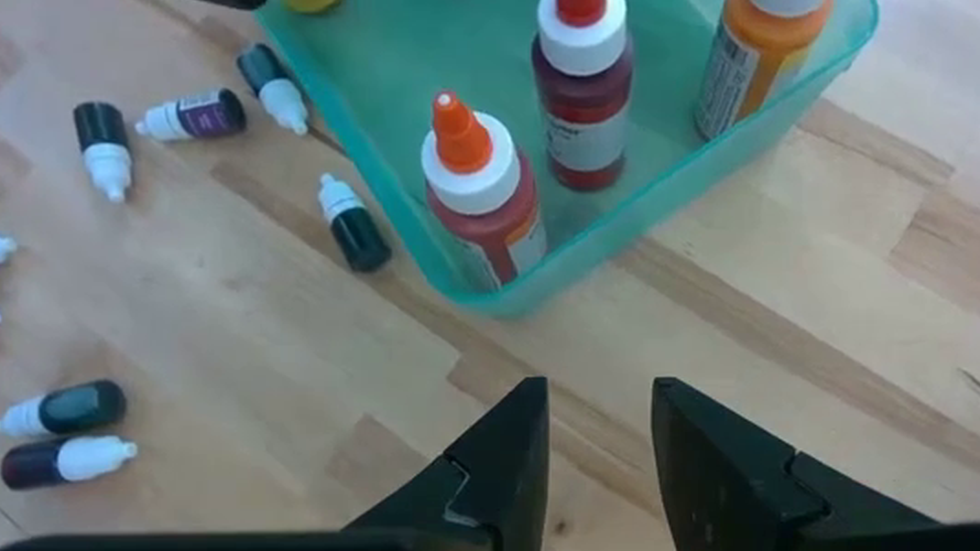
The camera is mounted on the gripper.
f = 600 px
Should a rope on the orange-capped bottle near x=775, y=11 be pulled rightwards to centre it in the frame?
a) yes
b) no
b)
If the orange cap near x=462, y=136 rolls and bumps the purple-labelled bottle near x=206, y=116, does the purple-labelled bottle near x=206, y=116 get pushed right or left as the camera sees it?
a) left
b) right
a)
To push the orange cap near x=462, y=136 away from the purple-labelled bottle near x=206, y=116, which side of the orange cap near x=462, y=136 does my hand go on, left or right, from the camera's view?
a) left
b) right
a)
